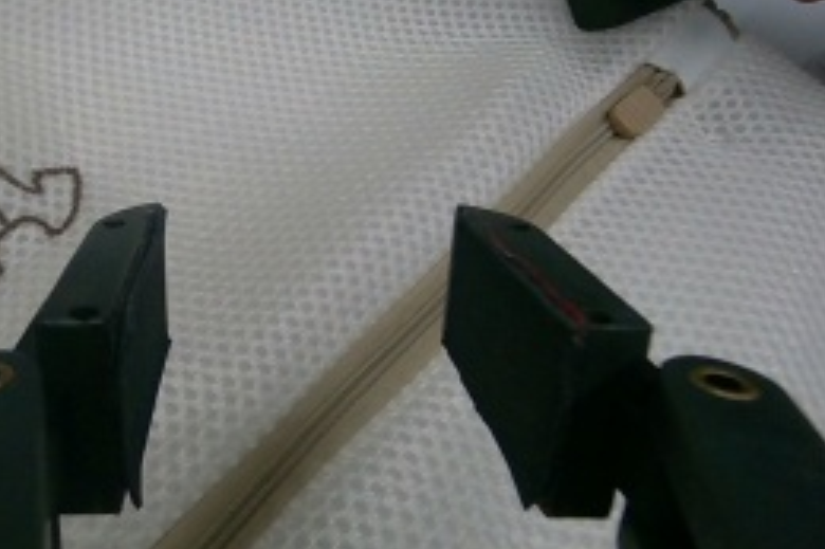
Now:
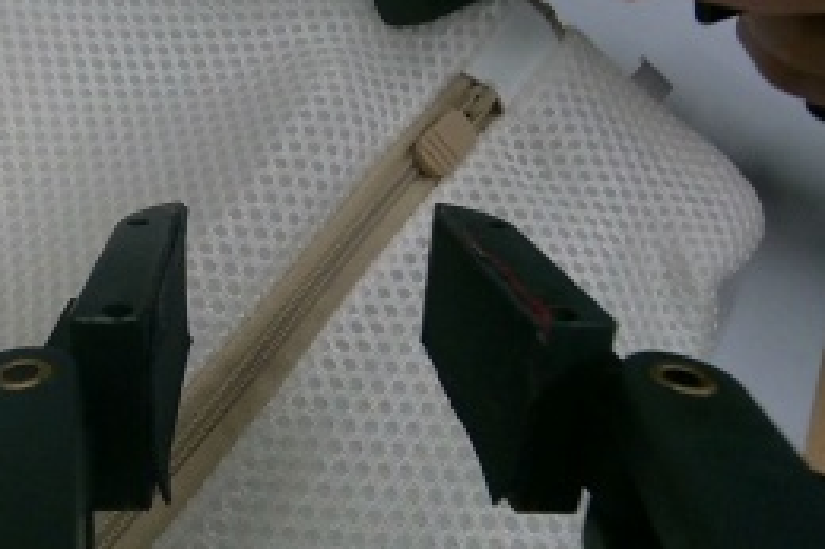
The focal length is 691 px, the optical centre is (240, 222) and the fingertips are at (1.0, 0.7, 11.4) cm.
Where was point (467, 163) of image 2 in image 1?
[657, 128]
